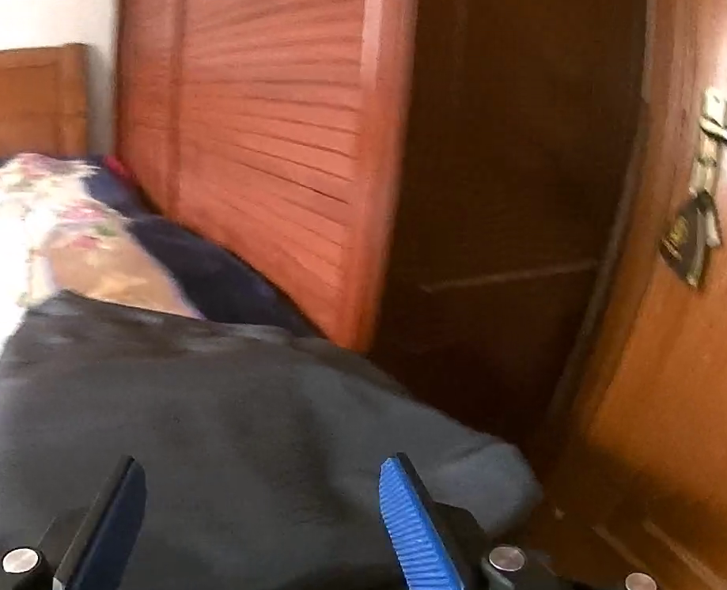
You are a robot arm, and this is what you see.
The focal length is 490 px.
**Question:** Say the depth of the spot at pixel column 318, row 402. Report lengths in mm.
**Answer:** 215mm

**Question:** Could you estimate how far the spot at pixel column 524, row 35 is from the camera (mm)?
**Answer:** 466mm

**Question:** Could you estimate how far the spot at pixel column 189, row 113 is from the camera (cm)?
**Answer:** 88.5cm

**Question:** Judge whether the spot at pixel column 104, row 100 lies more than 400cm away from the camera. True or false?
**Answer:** False

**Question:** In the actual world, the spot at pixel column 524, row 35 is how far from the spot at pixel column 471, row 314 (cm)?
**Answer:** 33.7cm

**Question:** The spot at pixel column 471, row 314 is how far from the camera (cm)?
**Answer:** 58.7cm

